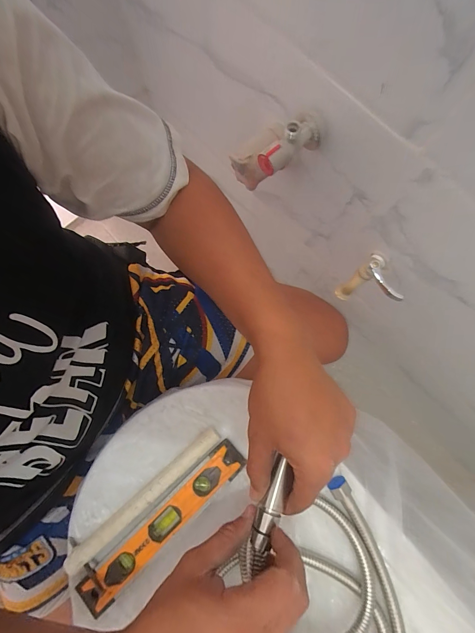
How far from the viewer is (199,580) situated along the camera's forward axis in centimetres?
23.0

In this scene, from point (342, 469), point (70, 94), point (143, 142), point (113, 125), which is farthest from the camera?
point (342, 469)

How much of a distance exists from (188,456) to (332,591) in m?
0.214

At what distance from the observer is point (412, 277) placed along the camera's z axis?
42.7cm

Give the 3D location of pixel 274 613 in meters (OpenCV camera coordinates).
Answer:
(0.025, 0.202, 0.207)

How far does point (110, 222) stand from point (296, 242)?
1.828 feet

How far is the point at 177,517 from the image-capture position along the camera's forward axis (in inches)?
13.85

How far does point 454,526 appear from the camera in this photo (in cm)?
34.7

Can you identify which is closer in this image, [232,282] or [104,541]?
[232,282]

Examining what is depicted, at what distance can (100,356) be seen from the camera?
0.353 metres

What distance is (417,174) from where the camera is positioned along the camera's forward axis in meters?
0.311

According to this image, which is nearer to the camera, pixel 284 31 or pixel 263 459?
pixel 263 459

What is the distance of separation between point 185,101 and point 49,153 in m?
0.482

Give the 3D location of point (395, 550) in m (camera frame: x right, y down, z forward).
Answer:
(0.174, 0.258, 0.336)

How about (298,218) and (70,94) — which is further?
(298,218)

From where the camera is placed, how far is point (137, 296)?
1.511 feet

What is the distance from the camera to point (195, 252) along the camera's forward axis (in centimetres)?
32.0

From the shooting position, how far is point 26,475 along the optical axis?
31.3cm

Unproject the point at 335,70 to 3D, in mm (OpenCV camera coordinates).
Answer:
(101, -252, 313)

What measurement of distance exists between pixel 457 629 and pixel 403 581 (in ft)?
0.199

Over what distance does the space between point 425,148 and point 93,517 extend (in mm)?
528

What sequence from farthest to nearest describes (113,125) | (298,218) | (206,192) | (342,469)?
(298,218)
(342,469)
(206,192)
(113,125)

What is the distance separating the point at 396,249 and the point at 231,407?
304 mm
